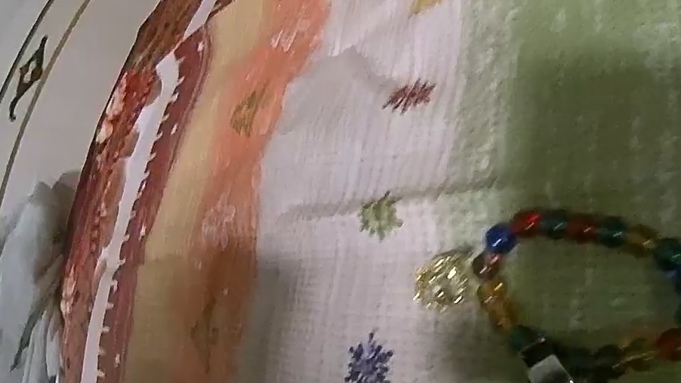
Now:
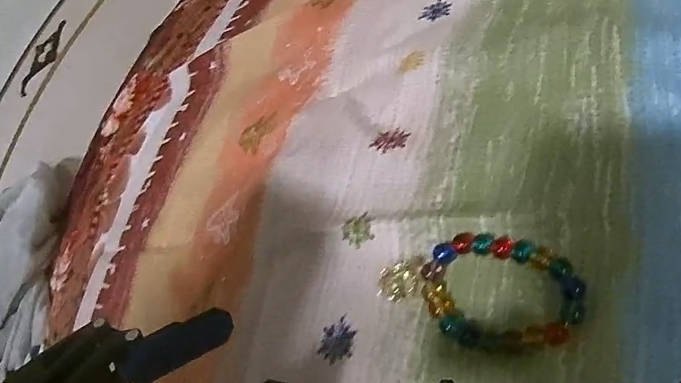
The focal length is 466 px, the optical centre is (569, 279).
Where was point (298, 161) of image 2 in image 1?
[298, 136]
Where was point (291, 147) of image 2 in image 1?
[289, 120]
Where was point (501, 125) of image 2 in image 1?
[557, 62]
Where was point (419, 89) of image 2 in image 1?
[440, 30]
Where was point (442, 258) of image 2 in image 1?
[498, 246]
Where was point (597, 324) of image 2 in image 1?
out of view
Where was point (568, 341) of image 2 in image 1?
out of view
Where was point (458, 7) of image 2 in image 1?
out of view
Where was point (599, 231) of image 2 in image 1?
out of view
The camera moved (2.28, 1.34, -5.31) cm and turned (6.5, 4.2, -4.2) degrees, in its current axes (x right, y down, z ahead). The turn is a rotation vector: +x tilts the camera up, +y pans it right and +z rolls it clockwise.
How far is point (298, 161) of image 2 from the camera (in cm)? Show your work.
Match in image 1: (298, 136)
Lens distortion: too large to triangulate
Estimated depth ≈ 24.9 cm
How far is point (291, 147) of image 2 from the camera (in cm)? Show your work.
Match in image 1: (289, 120)
Lens distortion: too large to triangulate
Estimated depth ≈ 25.6 cm
